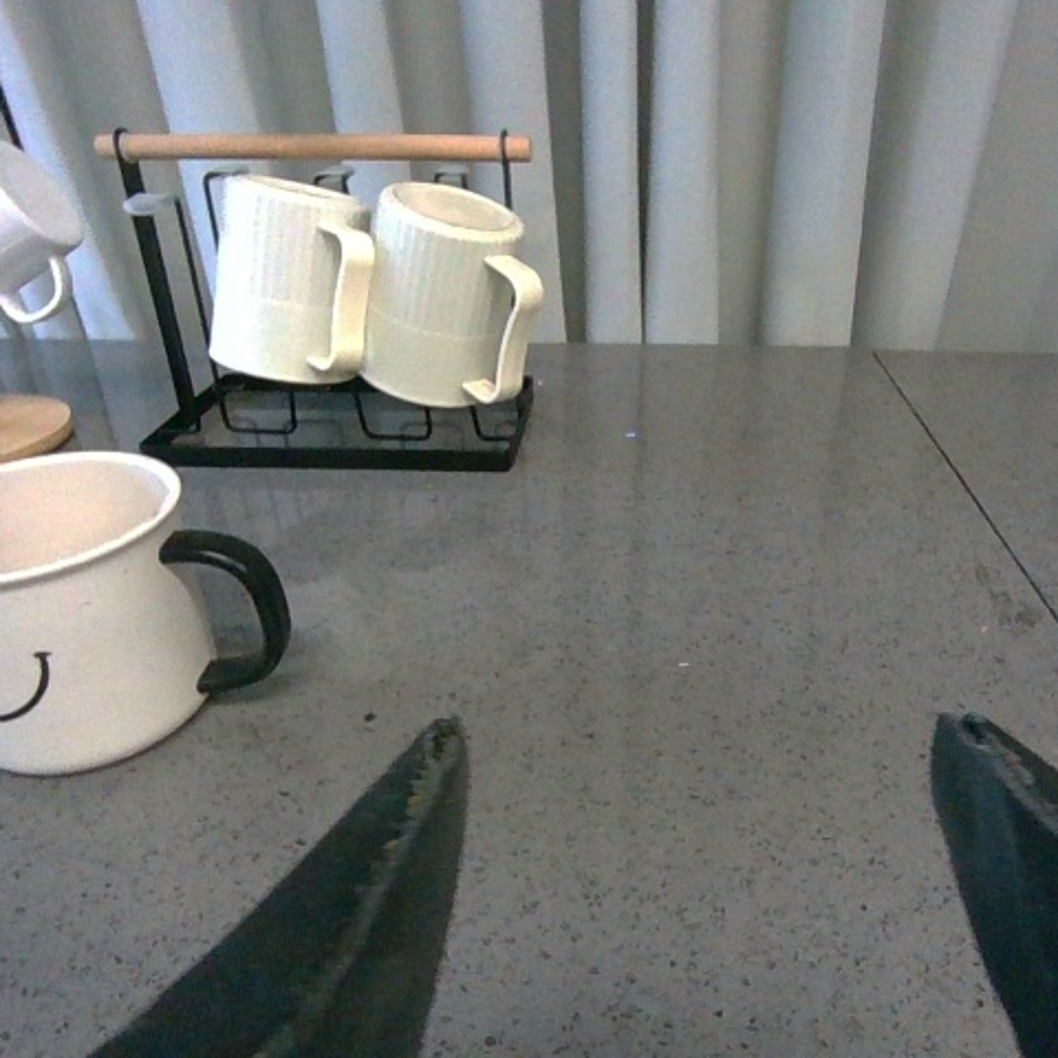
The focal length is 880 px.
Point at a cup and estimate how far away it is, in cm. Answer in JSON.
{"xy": [49, 616], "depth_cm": 27.1}
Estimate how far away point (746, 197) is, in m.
0.710
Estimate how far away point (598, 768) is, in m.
0.313
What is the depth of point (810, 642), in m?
0.379
